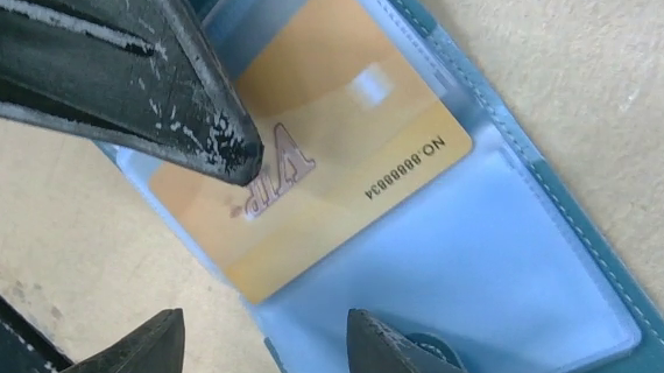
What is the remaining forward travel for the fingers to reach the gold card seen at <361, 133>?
28 mm
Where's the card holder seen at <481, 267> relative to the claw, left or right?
right
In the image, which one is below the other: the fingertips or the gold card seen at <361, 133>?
the fingertips
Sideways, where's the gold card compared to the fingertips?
right by 26 mm
